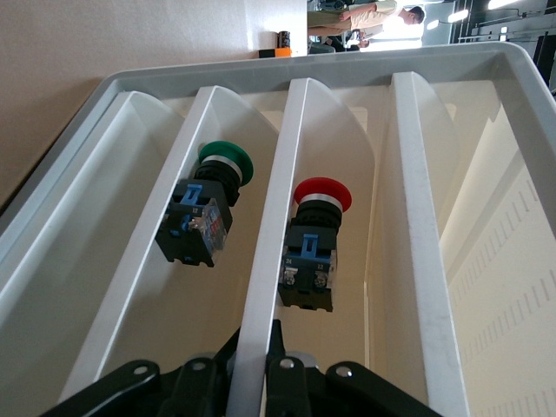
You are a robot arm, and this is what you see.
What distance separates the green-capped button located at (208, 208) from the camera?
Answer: 7.0in
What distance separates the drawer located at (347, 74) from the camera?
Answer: 8.8in
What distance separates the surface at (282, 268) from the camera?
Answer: 6.8in
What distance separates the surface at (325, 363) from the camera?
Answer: 13.6in
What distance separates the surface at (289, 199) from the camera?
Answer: 6.8in
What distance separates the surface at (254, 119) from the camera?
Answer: 9.7in
